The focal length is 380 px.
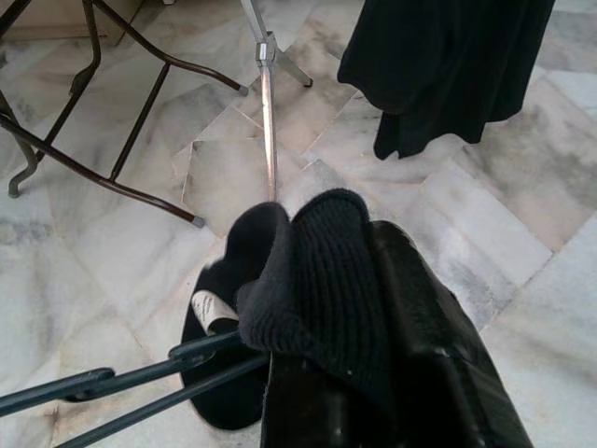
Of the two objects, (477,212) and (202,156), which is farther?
(202,156)

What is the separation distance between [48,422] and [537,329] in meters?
0.981

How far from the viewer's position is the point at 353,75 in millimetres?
535

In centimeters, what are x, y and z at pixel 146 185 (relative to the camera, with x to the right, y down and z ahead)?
(-40.3, -8.3, 97.7)

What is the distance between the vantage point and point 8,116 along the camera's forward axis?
0.731m

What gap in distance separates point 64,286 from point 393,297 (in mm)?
1029

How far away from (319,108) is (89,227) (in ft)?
2.220

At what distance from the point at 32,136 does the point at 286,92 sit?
613 millimetres

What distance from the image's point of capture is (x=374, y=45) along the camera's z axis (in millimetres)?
492

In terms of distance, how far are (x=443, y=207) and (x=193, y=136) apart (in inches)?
26.45

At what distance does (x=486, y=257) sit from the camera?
773 millimetres

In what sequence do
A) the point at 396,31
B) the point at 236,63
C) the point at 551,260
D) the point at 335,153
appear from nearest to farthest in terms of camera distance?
the point at 396,31 → the point at 551,260 → the point at 335,153 → the point at 236,63

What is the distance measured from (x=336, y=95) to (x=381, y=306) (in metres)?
1.019

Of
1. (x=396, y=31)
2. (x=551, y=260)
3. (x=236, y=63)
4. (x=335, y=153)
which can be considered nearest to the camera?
(x=396, y=31)

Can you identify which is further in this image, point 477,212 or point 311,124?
point 311,124

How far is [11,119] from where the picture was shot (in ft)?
2.394

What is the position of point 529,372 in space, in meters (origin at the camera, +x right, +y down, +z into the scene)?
(0.409, 0.280, 0.669)

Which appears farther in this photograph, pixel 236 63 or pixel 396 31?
pixel 236 63

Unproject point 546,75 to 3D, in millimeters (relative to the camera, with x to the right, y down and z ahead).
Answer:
(623, -360, 953)

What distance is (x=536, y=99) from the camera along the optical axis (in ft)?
3.034

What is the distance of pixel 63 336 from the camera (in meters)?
0.836

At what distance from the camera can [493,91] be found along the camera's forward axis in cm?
64.4

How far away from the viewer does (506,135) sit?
892 mm
